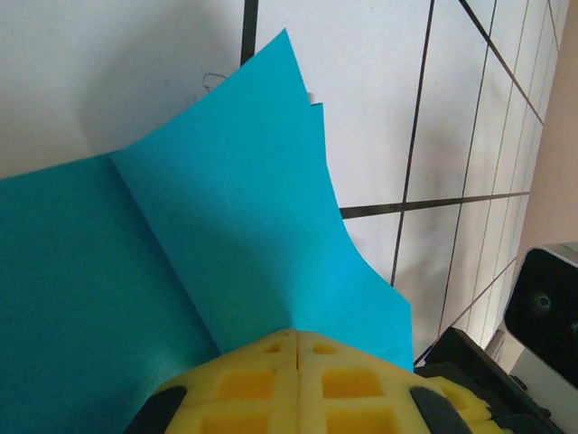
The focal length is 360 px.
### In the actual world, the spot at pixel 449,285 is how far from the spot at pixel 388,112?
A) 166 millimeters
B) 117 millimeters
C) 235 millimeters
A)

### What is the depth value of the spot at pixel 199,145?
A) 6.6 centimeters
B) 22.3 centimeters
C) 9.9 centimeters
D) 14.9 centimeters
A)

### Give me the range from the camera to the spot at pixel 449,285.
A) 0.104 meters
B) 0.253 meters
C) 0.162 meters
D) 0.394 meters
B)

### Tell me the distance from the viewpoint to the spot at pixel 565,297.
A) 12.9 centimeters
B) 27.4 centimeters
A)

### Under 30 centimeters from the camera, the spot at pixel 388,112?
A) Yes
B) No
A)

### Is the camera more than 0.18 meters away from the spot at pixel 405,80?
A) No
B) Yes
A)

